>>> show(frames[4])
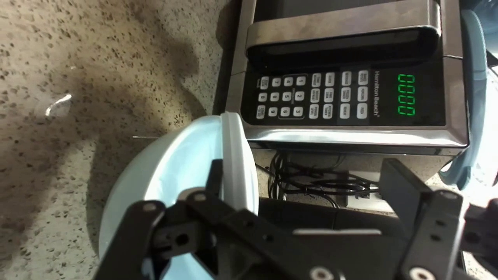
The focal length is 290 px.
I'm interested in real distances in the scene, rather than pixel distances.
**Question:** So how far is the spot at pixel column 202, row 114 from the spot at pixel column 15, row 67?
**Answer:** ~20.2 cm

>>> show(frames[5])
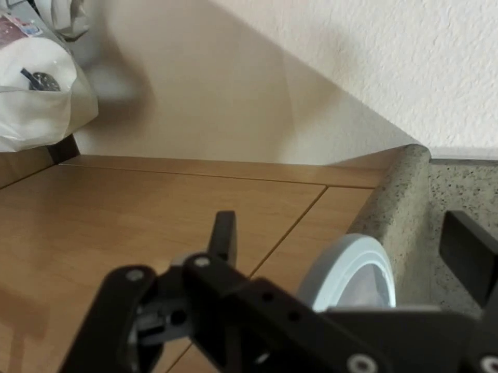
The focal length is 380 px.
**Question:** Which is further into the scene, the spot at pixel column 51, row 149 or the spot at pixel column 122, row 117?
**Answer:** the spot at pixel column 51, row 149

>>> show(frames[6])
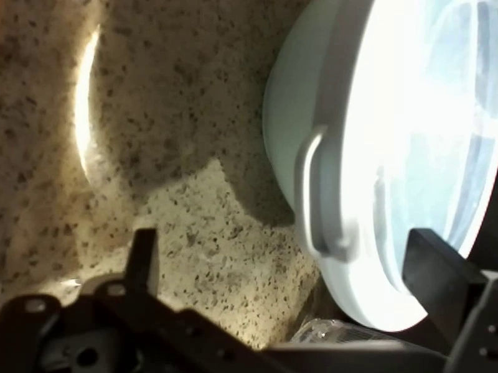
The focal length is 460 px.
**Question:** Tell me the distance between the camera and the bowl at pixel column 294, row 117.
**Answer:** ~19.7 cm

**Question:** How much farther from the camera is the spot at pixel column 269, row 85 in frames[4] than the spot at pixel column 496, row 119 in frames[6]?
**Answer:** 6.2 cm

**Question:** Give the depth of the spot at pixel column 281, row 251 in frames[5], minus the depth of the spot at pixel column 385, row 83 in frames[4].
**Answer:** 8.8 cm

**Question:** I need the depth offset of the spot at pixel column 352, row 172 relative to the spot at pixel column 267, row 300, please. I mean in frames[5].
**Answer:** ~40.3 cm

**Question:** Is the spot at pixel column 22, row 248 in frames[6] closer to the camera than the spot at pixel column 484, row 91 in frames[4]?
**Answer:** yes

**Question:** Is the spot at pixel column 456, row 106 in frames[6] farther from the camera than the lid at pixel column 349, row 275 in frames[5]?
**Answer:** yes

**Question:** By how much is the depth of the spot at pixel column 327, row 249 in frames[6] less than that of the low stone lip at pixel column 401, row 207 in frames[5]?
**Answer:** 17.2 cm

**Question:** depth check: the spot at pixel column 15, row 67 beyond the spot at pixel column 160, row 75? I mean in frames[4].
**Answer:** no

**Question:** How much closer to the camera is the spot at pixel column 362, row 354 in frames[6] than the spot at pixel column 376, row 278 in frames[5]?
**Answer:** 16.5 cm

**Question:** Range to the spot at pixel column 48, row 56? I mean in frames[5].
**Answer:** ~47.8 cm

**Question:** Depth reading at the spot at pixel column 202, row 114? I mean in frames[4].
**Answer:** ~35.5 cm

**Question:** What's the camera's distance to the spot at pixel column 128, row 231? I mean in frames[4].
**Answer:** ~9.5 cm

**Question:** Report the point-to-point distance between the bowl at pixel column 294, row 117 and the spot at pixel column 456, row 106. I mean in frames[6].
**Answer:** ~11.7 cm

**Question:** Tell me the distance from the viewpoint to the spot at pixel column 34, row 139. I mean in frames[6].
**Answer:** ~13.4 cm

